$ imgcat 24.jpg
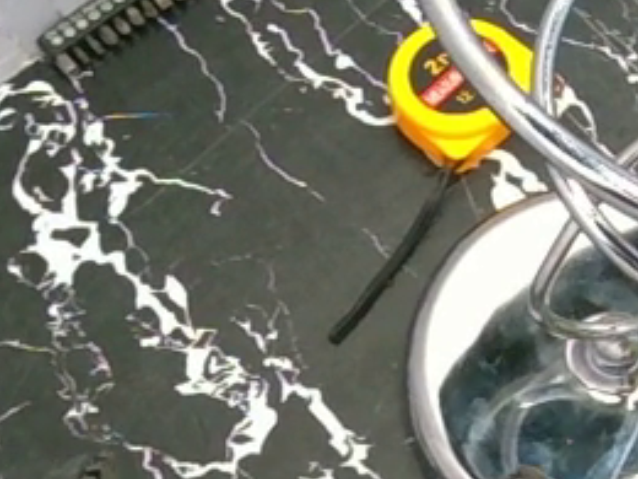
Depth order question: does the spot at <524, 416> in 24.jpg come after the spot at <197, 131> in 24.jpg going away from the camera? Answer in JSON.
{"answer": false}
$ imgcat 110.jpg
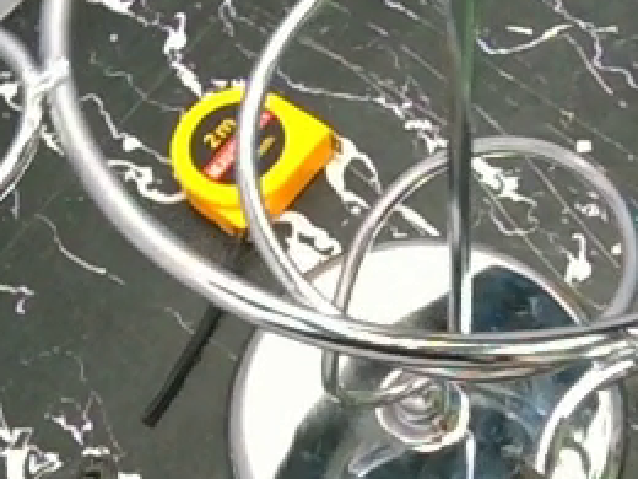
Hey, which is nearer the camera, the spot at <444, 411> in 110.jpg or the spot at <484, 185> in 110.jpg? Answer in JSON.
{"answer": "spot at <444, 411> in 110.jpg"}
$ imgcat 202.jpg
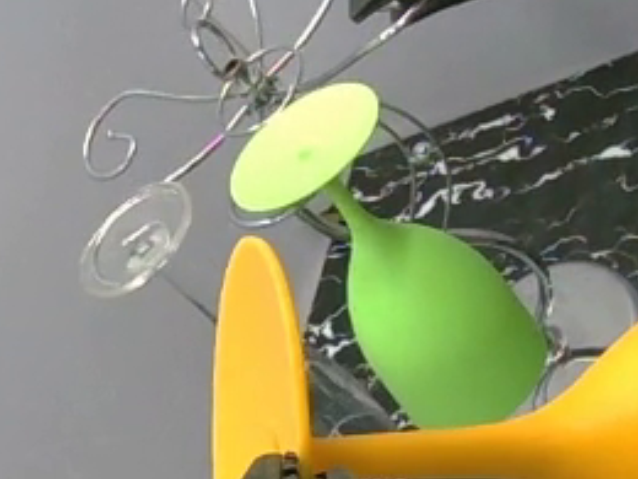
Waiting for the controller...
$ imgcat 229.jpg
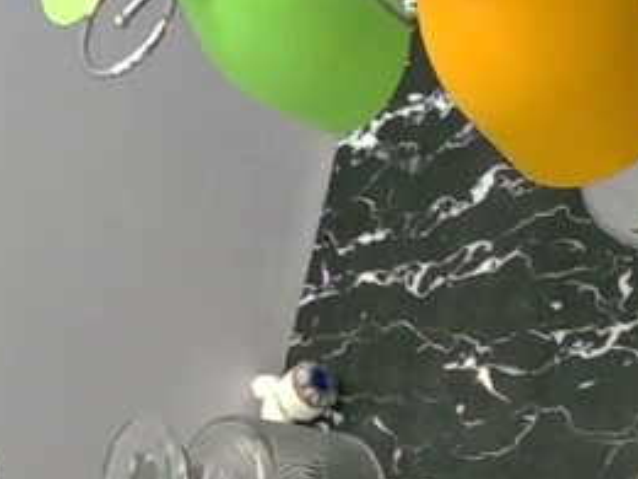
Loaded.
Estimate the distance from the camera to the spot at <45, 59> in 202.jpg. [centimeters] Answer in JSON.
{"answer_cm": 84.9}
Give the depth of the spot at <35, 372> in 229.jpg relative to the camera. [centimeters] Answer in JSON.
{"answer_cm": 71.2}
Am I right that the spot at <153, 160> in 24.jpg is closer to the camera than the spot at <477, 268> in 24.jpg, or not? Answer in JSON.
{"answer": false}
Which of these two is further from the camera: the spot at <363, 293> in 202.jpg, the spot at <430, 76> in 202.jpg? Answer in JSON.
{"answer": "spot at <430, 76> in 202.jpg"}
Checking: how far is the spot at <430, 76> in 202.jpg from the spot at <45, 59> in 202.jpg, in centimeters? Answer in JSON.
{"answer_cm": 35.0}
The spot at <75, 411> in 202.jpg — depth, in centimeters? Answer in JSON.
{"answer_cm": 78.3}
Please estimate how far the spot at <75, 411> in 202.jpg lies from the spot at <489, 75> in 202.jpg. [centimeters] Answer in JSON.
{"answer_cm": 47.5}
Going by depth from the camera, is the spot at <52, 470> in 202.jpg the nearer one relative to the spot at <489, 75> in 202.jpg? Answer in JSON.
{"answer": true}
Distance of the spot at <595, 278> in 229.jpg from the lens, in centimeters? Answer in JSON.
{"answer_cm": 63.3}
